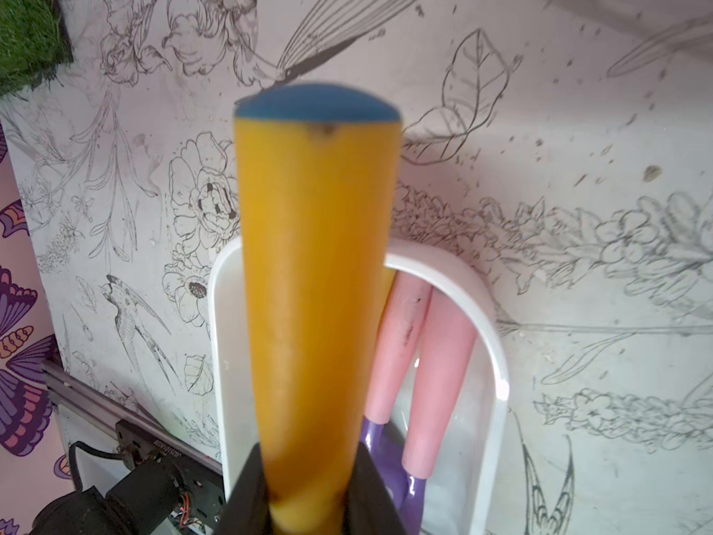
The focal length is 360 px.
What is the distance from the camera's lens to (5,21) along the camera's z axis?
0.29 m

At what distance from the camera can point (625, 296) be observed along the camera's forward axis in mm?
185

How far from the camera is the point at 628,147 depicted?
0.554 feet

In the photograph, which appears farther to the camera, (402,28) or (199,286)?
(199,286)

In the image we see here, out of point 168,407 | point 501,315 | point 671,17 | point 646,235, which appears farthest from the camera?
point 168,407

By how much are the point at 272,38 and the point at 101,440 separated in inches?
22.47

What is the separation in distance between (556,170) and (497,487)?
7.08 inches

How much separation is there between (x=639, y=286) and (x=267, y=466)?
0.18 meters

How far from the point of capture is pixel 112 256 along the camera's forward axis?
0.36 metres

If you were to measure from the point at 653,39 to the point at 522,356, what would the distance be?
0.14 m

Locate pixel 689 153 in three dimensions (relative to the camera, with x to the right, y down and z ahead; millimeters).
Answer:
(131, -43, 162)

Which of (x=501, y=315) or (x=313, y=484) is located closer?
(x=313, y=484)

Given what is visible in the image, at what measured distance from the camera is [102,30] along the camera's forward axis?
0.908ft

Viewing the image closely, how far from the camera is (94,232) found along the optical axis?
0.36m

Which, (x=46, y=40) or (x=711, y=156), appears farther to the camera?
(x=46, y=40)

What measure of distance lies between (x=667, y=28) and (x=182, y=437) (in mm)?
480

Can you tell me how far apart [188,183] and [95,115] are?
0.13m

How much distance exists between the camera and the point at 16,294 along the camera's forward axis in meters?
0.48

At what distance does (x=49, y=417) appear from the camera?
1.808ft

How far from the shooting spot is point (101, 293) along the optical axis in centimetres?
38.8

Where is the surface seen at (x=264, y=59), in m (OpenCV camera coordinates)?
(-0.060, -0.126, 0.224)

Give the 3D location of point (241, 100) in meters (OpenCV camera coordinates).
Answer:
(-0.081, -0.109, 0.239)

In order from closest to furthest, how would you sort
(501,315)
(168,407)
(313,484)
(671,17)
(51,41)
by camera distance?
(313,484), (671,17), (501,315), (51,41), (168,407)
